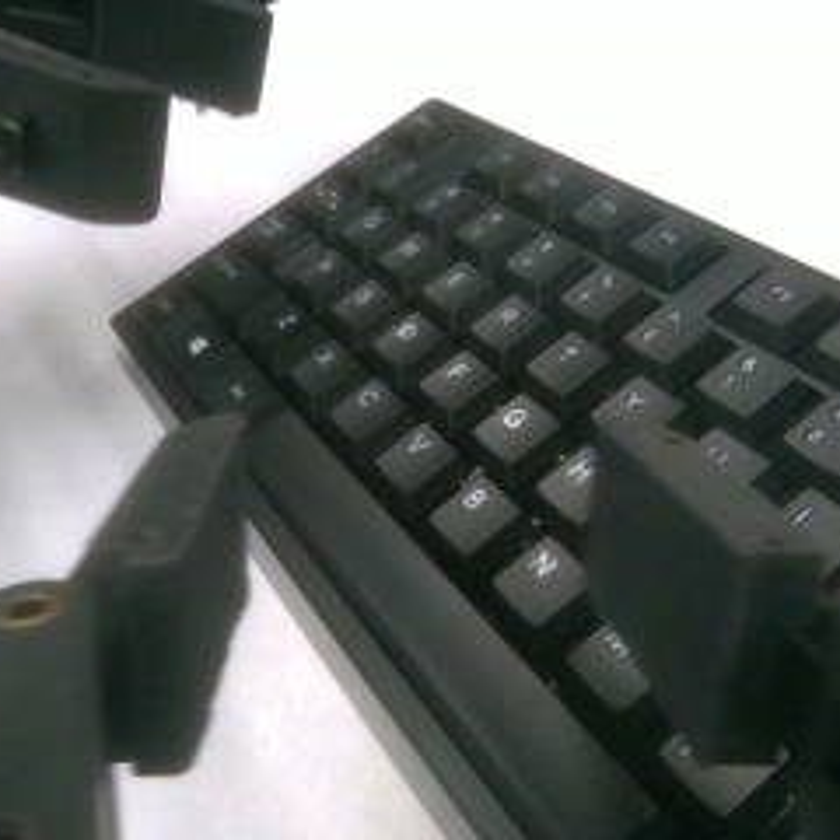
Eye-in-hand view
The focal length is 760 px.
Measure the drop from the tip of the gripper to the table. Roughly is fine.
about 6 centimetres
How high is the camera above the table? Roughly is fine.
about 15 centimetres
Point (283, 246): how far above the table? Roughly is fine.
about 2 centimetres
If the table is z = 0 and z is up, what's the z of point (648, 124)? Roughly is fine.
about 0 centimetres
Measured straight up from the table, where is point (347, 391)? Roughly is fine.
about 2 centimetres
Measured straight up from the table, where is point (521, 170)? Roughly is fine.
about 2 centimetres
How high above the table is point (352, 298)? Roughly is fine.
about 2 centimetres
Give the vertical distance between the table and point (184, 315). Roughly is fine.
about 2 centimetres
